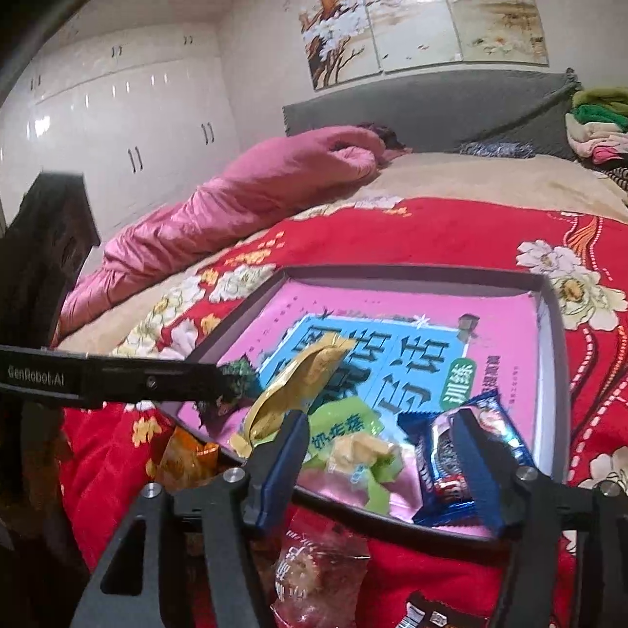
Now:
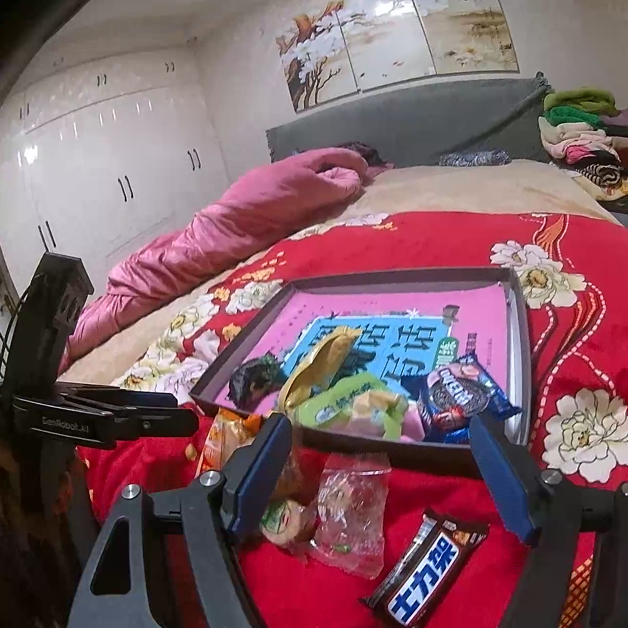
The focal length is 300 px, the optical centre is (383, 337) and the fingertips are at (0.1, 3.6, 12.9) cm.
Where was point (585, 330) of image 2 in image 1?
out of view
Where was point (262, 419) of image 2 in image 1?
[220, 452]
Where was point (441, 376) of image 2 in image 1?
[451, 424]
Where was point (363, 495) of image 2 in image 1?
[332, 577]
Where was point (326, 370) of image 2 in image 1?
[305, 393]
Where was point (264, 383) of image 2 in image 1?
[233, 397]
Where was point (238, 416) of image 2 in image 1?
[196, 441]
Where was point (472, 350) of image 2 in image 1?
[494, 384]
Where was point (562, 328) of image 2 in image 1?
[604, 361]
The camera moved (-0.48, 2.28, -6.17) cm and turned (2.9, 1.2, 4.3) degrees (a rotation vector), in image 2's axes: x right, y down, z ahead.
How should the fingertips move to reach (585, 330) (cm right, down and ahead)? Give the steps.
Same point in image 1: out of view, so can't triangulate
Depth ~ 22.5 cm
Right of the camera ~ 18.2 cm
Down from the camera ~ -0.7 cm
Offset = (right, down, depth) - fingertips = (18.2, -0.7, 22.5) - (0.1, 3.6, 12.9) = (18.1, -4.3, 9.6) cm
If I closed now, would that point be between the fingertips? no
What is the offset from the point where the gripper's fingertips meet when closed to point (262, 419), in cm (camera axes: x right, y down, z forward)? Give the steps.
Same point in image 1: (220, 452)
Lens distortion: too large to triangulate
Depth ~ 21.0 cm
Right of the camera ~ -9.2 cm
Down from the camera ~ 6.2 cm
Offset = (right, down, depth) - fingertips = (-9.2, 6.2, 21.0) - (0.1, 3.6, 12.9) = (-9.3, 2.6, 8.1) cm
If I closed now, would that point be between the fingertips? no
